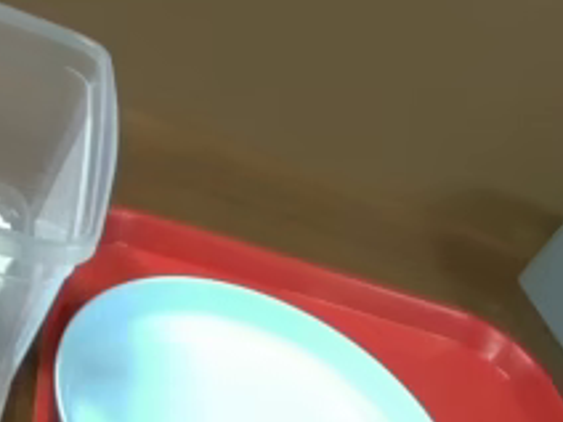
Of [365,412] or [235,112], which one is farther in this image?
[235,112]

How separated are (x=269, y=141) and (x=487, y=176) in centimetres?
18.1

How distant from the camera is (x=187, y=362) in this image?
15.52 inches

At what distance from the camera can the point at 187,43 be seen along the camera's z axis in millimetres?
601

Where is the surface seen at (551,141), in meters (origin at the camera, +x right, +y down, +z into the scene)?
(0.210, -0.054, 0.696)

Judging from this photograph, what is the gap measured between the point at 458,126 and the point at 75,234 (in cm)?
45.3

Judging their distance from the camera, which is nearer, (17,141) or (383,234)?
(17,141)

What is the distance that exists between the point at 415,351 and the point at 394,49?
0.235 m

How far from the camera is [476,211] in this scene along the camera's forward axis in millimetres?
718

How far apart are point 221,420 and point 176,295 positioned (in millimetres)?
69

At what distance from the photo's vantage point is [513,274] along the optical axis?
67.9 centimetres

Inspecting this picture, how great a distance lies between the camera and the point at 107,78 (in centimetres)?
36.6

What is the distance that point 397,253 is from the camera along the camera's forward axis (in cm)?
61.6

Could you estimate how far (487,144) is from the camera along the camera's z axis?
2.253 ft

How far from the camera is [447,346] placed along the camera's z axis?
20.61 inches

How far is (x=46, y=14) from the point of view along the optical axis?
1.881ft

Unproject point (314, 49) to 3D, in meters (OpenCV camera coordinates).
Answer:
(0.022, -0.115, 0.620)

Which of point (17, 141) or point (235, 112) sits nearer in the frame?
point (17, 141)

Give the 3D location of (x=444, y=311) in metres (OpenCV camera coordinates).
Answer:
(0.098, 0.061, 0.530)

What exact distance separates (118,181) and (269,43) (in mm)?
164

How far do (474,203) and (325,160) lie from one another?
0.440 feet
